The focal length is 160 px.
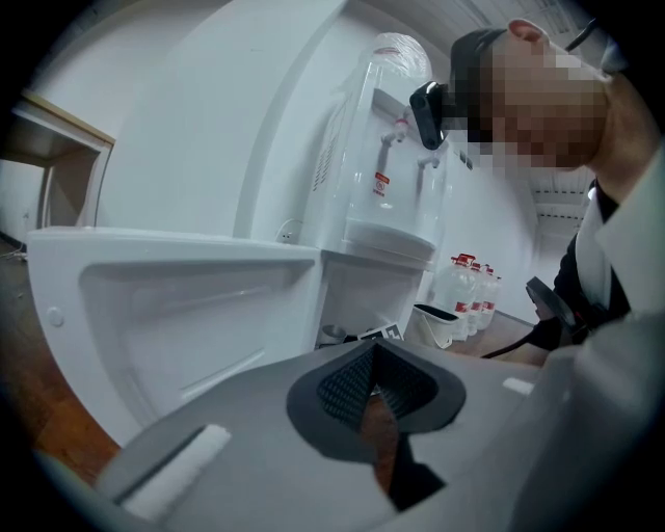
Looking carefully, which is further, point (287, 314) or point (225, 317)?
point (287, 314)

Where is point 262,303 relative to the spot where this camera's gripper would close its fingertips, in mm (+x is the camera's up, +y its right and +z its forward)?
(-5, -112, 96)

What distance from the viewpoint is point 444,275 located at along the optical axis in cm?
88.5

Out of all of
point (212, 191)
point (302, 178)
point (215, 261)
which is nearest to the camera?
point (215, 261)

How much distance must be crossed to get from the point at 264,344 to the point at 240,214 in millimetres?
511

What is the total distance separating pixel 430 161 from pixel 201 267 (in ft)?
1.485

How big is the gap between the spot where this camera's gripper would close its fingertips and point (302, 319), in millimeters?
171

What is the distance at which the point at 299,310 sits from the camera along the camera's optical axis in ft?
0.846

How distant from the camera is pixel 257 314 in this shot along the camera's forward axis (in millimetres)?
201

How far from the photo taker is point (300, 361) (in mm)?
76

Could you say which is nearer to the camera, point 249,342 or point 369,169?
point 249,342

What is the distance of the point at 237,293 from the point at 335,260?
0.170m

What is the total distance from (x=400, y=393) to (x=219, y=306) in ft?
0.596

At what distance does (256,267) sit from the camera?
0.177 m

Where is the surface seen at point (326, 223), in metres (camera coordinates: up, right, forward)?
(0.063, -0.015, 0.246)

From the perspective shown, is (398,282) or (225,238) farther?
(398,282)

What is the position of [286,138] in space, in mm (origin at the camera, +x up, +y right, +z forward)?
(530, -212, 547)

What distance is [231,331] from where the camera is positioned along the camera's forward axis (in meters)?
0.164

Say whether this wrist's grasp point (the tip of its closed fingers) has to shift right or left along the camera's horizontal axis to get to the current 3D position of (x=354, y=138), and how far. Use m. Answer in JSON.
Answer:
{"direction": "right", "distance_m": 0.025}

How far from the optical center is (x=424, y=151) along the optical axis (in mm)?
314

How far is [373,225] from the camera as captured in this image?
24.5 cm

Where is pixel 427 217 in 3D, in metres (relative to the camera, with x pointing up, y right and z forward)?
(0.112, 0.226, 0.346)

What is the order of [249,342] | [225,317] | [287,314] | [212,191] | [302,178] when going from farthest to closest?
[302,178]
[212,191]
[287,314]
[249,342]
[225,317]

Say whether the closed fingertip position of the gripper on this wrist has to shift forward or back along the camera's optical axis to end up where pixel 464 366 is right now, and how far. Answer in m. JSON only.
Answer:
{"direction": "back", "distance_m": 0.060}

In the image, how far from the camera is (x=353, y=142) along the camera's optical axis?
0.230 metres

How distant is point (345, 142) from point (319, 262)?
0.212 meters

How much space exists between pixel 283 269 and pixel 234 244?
4.36 inches
